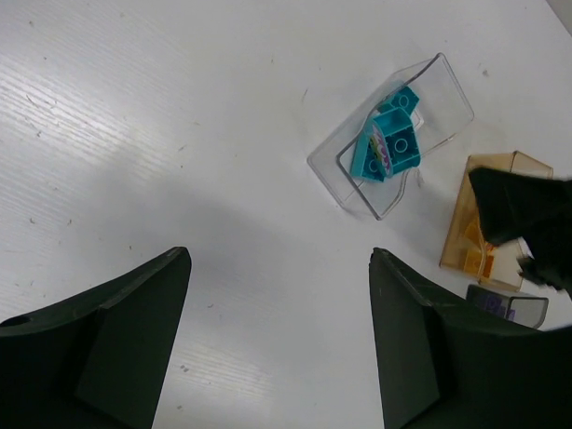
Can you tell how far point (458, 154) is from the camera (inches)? 18.4 inches.
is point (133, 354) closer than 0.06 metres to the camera Nope.
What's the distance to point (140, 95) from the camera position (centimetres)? 30.7 centimetres.
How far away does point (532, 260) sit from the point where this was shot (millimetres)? 282 millimetres.
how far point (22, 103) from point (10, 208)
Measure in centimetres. 8.1 centimetres.
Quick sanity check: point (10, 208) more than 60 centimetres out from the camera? Nope.
